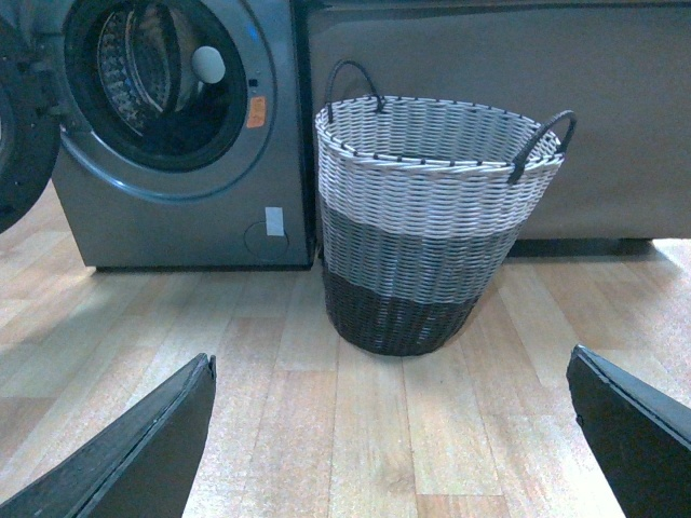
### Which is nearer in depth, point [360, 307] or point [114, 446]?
Point [114, 446].

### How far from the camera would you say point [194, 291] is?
106.8 centimetres.

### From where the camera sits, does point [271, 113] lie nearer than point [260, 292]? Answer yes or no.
Yes.

